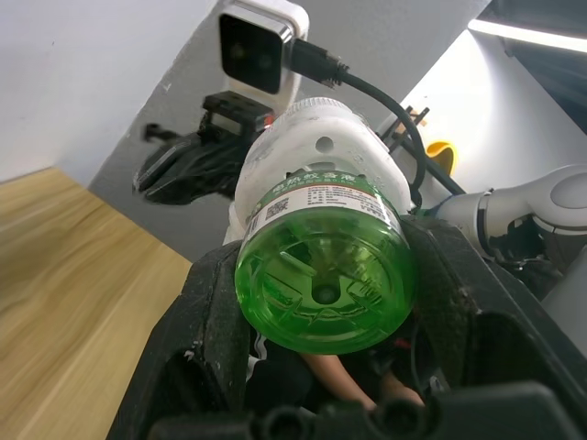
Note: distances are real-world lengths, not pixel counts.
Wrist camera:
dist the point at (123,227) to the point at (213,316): 0.49 metres
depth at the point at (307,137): 0.13 metres
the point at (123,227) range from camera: 0.50 metres
